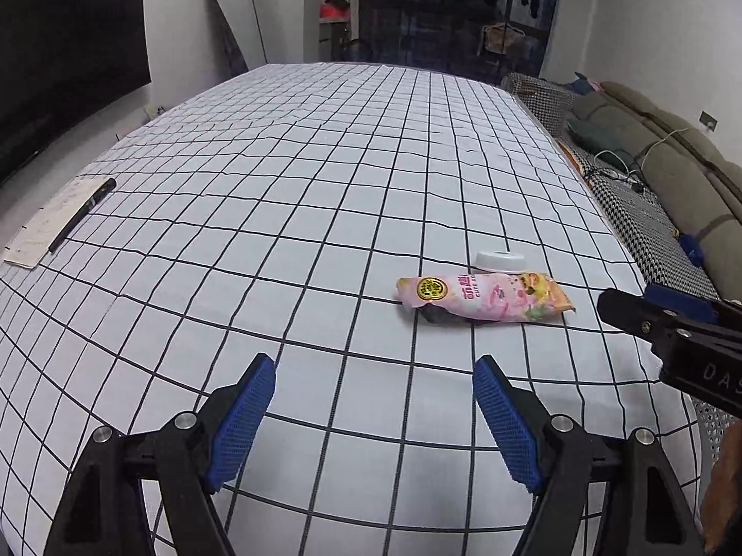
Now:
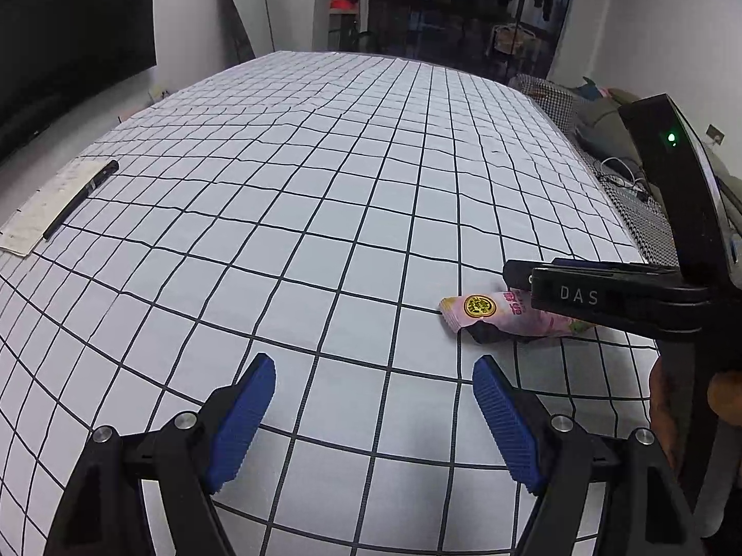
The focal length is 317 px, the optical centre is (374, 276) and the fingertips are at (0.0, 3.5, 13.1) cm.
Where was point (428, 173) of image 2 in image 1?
[399, 175]
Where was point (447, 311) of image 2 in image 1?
[401, 295]
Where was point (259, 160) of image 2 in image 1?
[242, 173]
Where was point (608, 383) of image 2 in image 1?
[574, 368]
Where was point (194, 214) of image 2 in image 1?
[183, 224]
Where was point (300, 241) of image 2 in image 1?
[275, 244]
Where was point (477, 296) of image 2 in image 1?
[430, 278]
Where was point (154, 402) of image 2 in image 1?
[145, 385]
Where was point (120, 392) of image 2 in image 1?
[116, 379]
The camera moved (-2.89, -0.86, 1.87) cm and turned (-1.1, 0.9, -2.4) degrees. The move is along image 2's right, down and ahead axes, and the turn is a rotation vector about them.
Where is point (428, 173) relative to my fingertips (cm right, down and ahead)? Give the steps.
Match in image 1: (399, 175)
Lens distortion: small
Corrected for the turn = (399, 175) rotated by (1.1, -0.9, 2.4) degrees = (398, 169)
Parallax in x = 398 - 428 = -30 px
Pixels from centre = 398 - 374 = 24 px
Depth = (focal length * move right - pixels from centre * move ahead) / parallax = (317 * (-2.89) - 24 * 1.87) / (-30) = (-916.13 - 44.88) / (-30) = -961.01 / (-30) = 32.0 cm
Right of the camera ≈ 5.6 cm
Down from the camera ≈ -10.9 cm
From the fingertips = (right, down, depth) - fingertips = (5.6, -10.9, 32.0) - (0.0, 3.5, 13.1) = (5.6, -14.4, 18.9) cm
Is that point where the fingertips would close? no
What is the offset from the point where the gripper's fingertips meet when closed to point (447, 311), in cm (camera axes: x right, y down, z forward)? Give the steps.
Match in image 1: (401, 295)
Lens distortion: small
Corrected for the turn = (401, 295) rotated by (1.1, -0.9, 2.4) degrees = (395, 290)
Parallax in x = 395 - 447 = -52 px
Pixels from centre = 395 - 374 = 21 px
Depth = (focal length * move right - pixels from centre * move ahead) / parallax = (317 * (-2.89) - 21 * 1.87) / (-52) = (-916.13 - 39.27) / (-52) = -955.4 / (-52) = 18.4 cm
Right of the camera = (x - centre x) * depth / focal length = (447 - 374) * 18.4 / 317 = 4.2 cm
Down from the camera = (y - centre y) * depth / focal length = (311 - 276) * 18.4 / 317 = 2.0 cm
From the fingertips = (right, down, depth) - fingertips = (4.2, 2.0, 18.4) - (0.0, 3.5, 13.1) = (4.2, -1.5, 5.3) cm
Is that point where the fingertips would close? no
